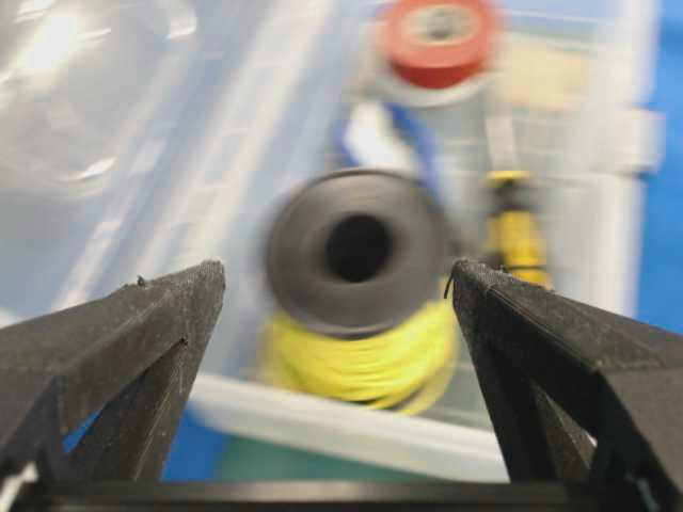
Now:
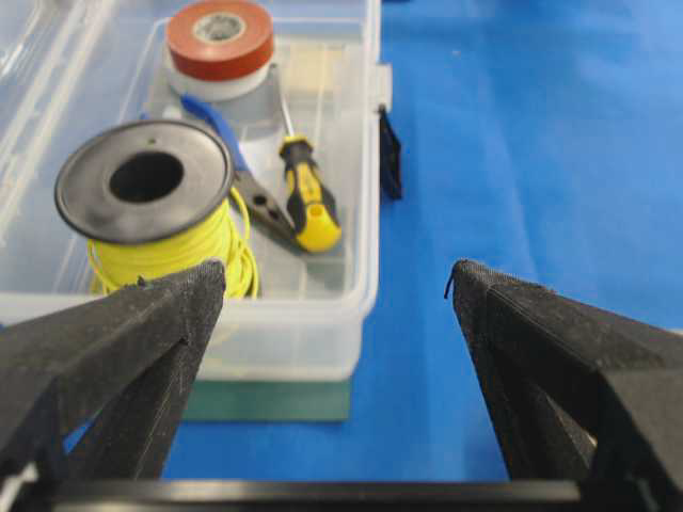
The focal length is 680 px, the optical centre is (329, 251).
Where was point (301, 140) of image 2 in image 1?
[522, 182]
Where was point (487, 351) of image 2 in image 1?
on the gripper
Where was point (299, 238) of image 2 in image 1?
hidden
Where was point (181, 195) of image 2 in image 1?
[386, 279]
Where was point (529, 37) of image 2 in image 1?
out of view
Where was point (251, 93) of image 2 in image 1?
[465, 102]
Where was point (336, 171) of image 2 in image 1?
[557, 222]
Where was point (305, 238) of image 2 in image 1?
hidden
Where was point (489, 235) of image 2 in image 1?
out of view
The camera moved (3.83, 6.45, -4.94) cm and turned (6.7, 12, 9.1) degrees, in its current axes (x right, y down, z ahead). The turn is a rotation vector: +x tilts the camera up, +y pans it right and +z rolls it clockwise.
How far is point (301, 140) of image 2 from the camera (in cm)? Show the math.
Match in image 1: (522, 182)
Lens distortion: small
Without the rotation = (522, 182) rotated by (-6.7, -12, -9.1) degrees = (368, 245)
Disparity in y = 245 − 140 = 105 px
Pixels from centre = 245 − 251 = -6 px
Depth = (focal length × move down − pixels from centre × move ahead) / disparity = (680 × 6.45 − (-6) × (-4.94)) / 105 = (4386 − 29.64) / 105 = 4356.36 / 105 = 41.5 cm
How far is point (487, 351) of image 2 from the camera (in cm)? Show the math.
Match in image 1: it moves with the camera, so can't triangulate
Depth by eye ≈ 14.2 cm
